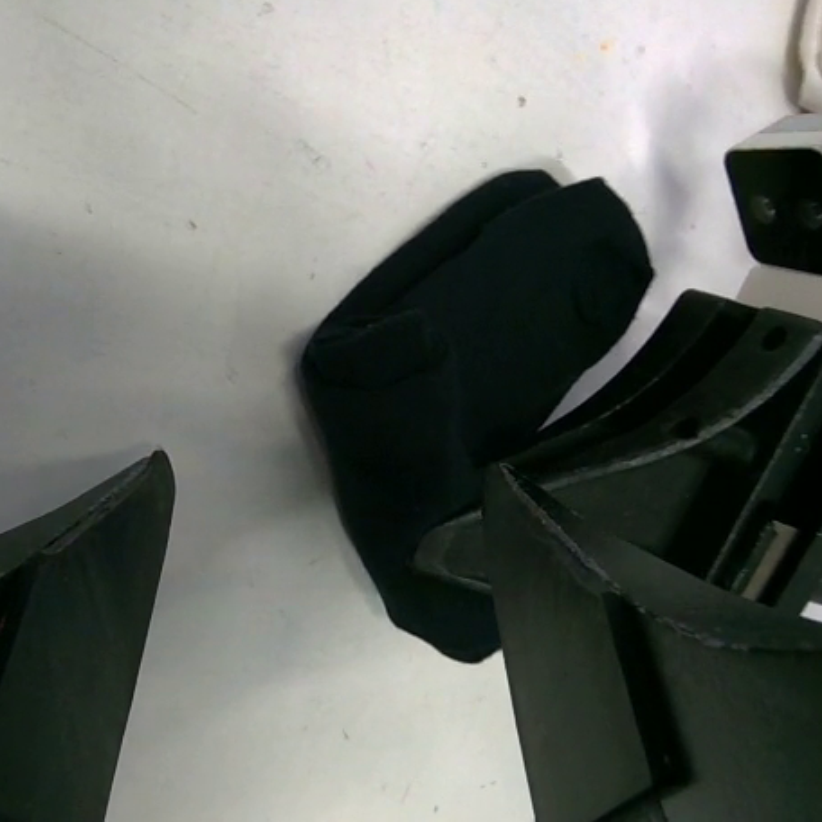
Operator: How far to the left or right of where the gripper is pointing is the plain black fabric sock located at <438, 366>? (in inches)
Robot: 1.0 in to the right.
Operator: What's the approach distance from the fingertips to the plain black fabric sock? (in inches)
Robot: 1.4 in.
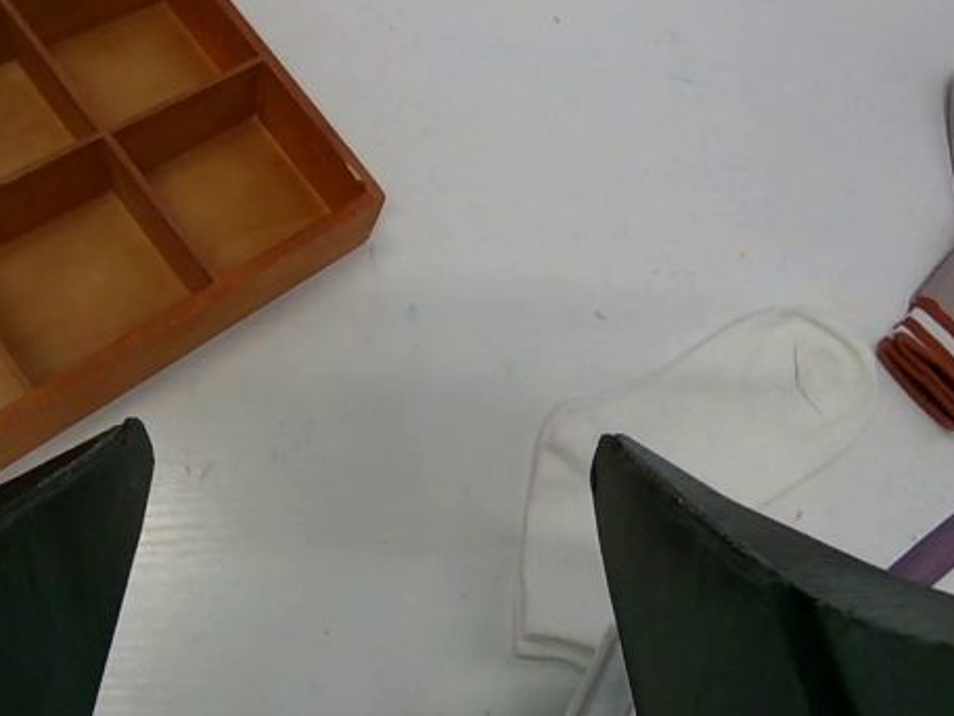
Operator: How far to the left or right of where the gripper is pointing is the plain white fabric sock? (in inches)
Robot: 8.1 in to the right.
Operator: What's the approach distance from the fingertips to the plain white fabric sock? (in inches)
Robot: 7.4 in.
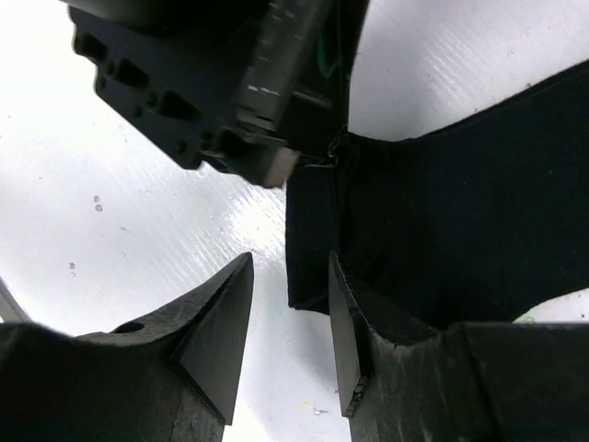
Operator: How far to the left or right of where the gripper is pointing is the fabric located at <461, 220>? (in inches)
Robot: 3.0 in to the right.
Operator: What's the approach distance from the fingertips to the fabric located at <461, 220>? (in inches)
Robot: 0.8 in.
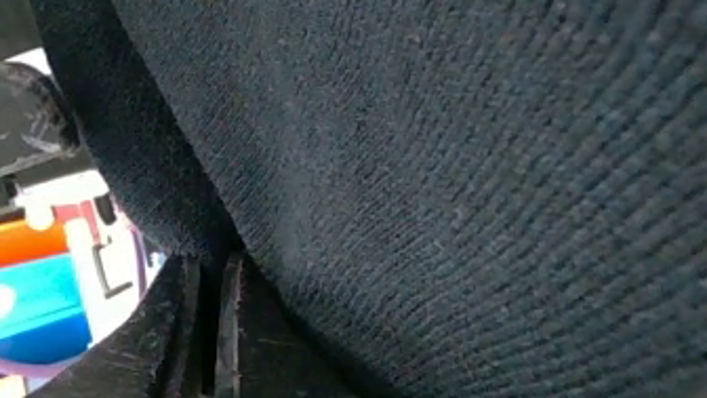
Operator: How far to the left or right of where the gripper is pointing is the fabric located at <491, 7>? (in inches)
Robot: 0.9 in to the right.
